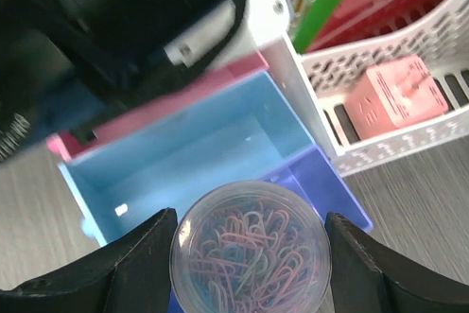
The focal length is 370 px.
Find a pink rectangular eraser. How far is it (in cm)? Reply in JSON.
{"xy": [397, 95], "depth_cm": 31.9}
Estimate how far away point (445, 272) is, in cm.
34.2
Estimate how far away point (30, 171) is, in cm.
31.5
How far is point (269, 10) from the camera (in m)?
0.182
